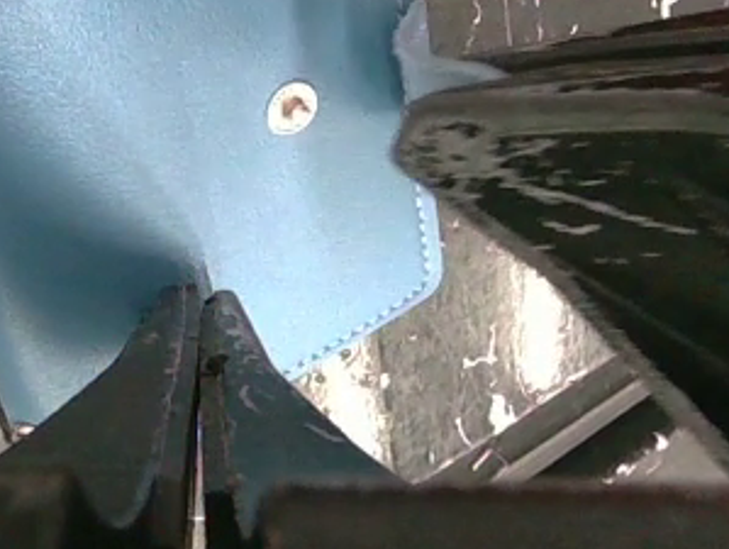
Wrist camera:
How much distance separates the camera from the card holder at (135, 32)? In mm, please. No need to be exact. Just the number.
120
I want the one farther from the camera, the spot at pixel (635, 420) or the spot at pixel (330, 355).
spot at pixel (635, 420)
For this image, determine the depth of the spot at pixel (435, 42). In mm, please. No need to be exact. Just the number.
177
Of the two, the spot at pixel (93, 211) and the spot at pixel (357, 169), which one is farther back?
spot at pixel (357, 169)
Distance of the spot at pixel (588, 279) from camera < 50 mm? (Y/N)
N
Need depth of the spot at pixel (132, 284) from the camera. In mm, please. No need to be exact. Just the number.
139
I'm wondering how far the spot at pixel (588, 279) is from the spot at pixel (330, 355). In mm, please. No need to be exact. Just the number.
67
